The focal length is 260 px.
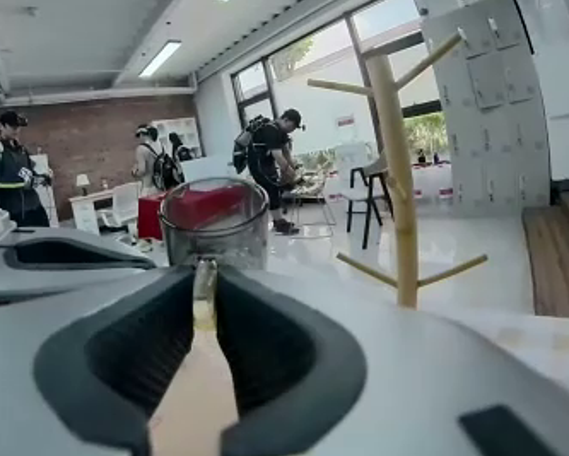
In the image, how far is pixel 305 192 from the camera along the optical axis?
8.936 feet

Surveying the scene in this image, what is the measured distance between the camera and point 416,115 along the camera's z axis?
3015 millimetres

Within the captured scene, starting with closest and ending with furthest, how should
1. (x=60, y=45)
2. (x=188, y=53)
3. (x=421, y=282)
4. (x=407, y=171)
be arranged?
(x=407, y=171) → (x=421, y=282) → (x=60, y=45) → (x=188, y=53)

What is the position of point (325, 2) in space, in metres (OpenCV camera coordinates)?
(0.736, -2.760, 2.570)

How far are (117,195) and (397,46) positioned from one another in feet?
13.524

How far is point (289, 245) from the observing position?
2.786 metres

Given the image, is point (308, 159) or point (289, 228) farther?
point (308, 159)

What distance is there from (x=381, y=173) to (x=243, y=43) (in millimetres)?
3193

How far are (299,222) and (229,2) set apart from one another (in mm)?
2921

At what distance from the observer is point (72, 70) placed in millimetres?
2474

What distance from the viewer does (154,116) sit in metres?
4.181

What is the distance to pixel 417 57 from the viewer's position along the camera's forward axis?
2.672m

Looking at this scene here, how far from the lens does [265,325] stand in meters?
0.092

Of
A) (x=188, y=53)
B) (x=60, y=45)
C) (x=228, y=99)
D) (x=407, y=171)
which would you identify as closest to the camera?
(x=407, y=171)

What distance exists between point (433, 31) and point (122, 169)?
4.863 meters

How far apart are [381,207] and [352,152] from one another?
0.708m

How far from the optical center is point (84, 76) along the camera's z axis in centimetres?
280.1

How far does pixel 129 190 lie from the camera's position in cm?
299.9

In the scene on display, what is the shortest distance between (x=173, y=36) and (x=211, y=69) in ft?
4.629

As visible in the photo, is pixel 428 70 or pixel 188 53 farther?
pixel 188 53

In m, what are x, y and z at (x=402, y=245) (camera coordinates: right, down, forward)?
(0.110, 0.019, 0.255)

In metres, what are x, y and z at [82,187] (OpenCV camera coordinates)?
(-3.213, -0.476, 3.344)
